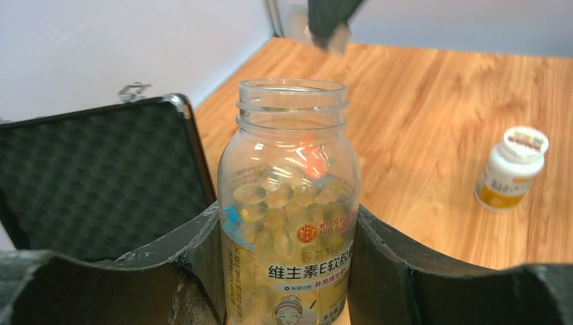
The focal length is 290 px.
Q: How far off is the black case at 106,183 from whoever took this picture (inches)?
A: 14.1 inches
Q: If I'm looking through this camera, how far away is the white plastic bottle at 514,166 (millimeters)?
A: 311 millimeters
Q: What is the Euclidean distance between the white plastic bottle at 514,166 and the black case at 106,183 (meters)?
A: 0.472 meters
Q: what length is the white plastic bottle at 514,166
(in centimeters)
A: 11.0 centimeters
